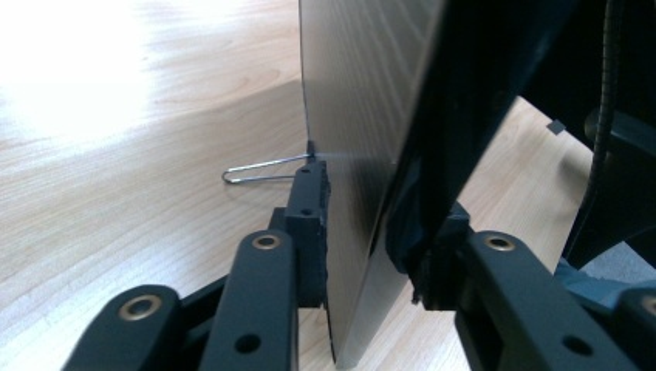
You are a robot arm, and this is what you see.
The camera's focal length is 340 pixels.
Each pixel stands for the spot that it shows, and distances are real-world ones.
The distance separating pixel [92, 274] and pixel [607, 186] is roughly 55 centimetres.
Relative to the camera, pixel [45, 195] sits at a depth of 21 centimetres.
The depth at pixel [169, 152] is 26 centimetres.
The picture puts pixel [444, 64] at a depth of 5 centimetres.
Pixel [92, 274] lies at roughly 20 centimetres from the camera.
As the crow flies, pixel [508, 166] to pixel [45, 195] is 46 centimetres.
